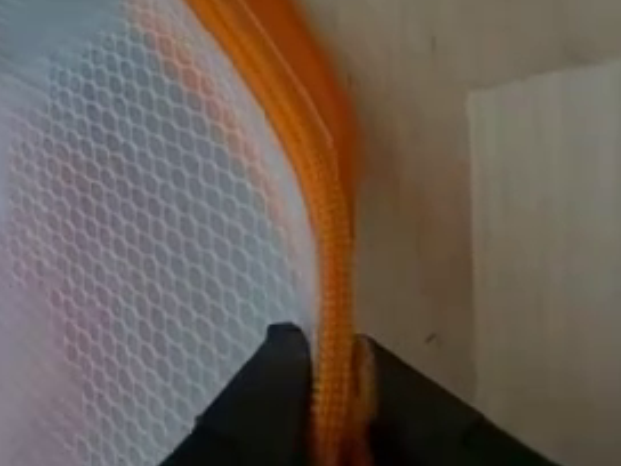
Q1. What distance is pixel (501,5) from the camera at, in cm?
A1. Somewhere near 13.6 cm.

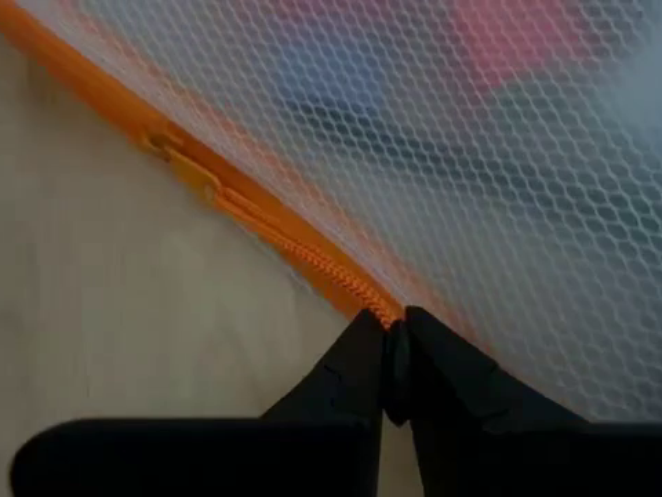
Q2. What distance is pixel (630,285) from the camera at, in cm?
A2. Somewhere near 11.8 cm.

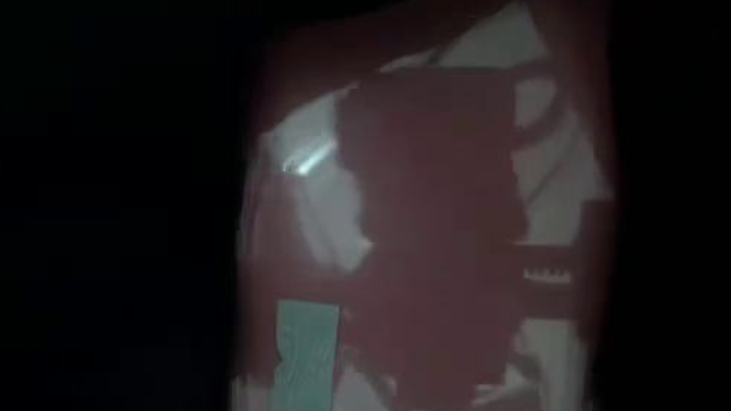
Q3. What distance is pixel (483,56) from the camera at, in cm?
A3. Somewhere near 9.1 cm.

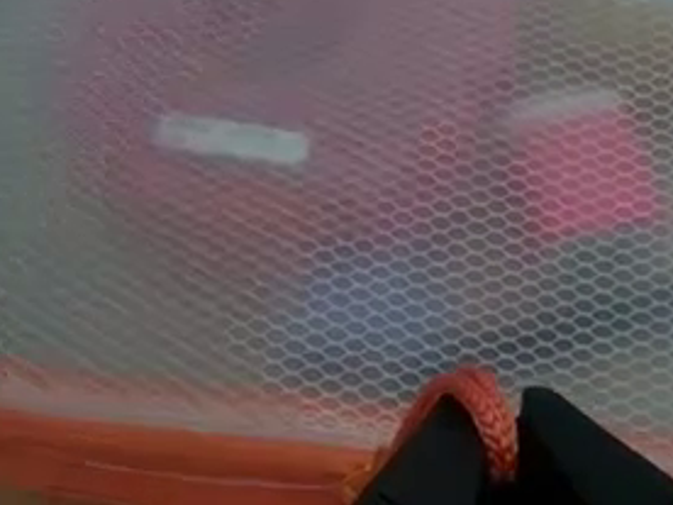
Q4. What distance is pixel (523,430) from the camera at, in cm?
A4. Somewhere near 8.8 cm.

